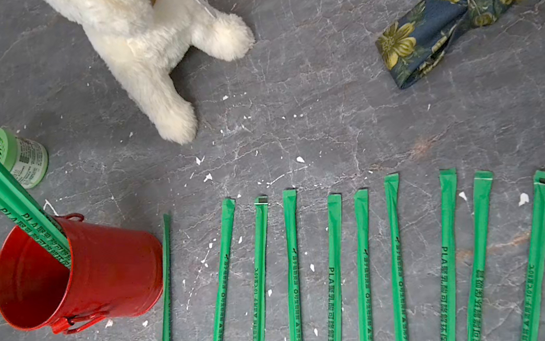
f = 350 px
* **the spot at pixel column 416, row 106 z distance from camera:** 33.2 cm
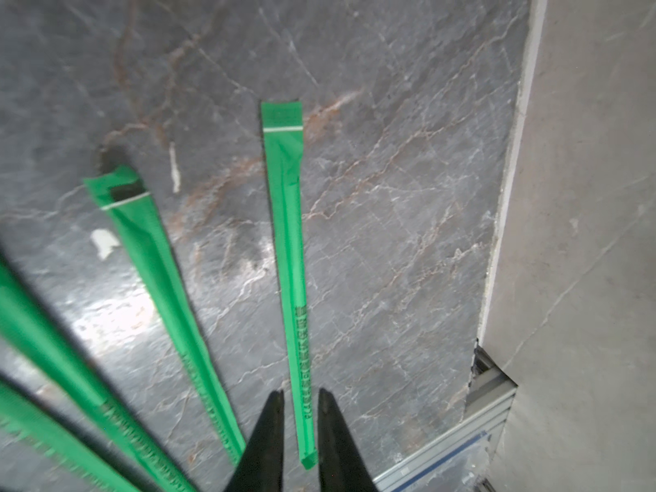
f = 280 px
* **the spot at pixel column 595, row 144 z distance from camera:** 18.5 cm
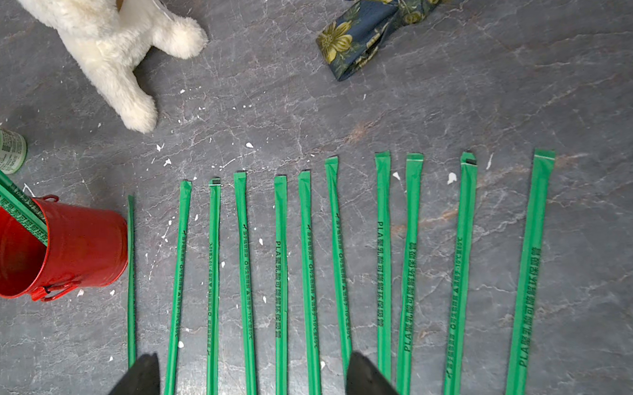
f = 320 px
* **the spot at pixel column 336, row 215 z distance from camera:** 33.5 cm
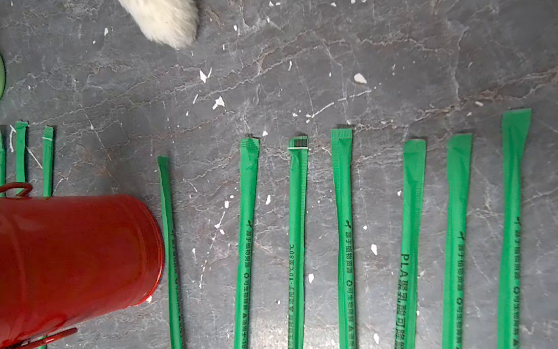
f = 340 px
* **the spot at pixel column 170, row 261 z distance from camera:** 29.2 cm
